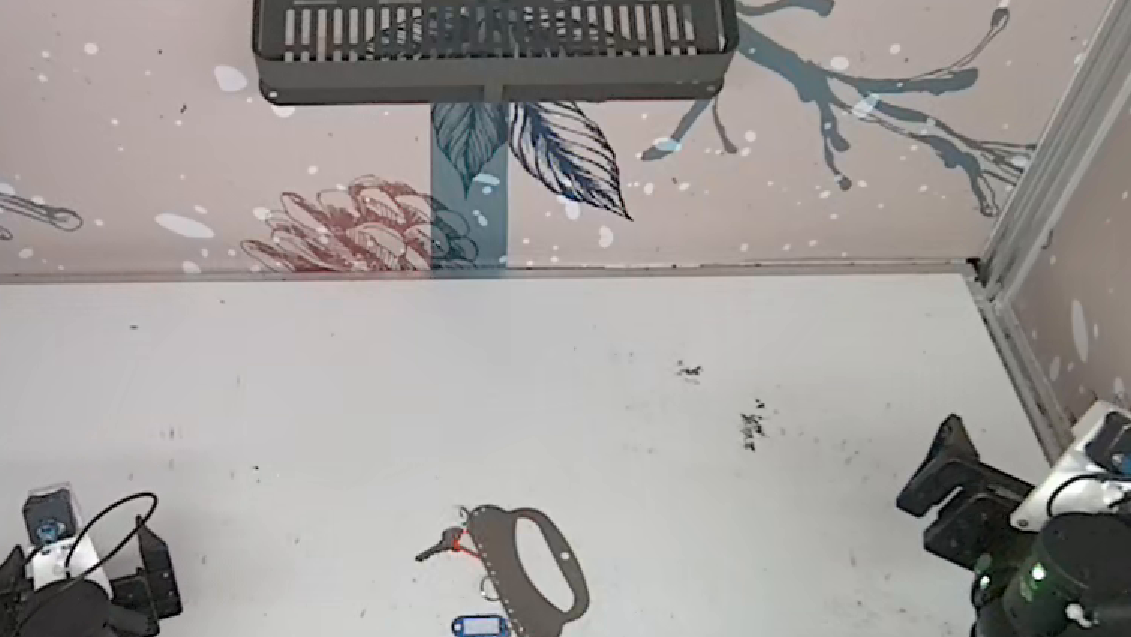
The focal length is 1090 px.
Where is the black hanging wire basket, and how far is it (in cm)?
(418, 21), 110.7 cm
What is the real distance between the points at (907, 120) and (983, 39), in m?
0.109
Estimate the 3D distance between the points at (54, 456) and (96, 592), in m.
0.430
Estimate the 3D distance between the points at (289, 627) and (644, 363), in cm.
47.0
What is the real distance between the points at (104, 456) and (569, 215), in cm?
57.7
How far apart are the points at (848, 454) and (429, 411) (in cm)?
42.1
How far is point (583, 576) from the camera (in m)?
0.998
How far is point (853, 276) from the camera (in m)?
1.271
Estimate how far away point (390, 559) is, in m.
1.009
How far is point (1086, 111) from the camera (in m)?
1.092
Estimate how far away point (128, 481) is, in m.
1.083
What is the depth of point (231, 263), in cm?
129.1
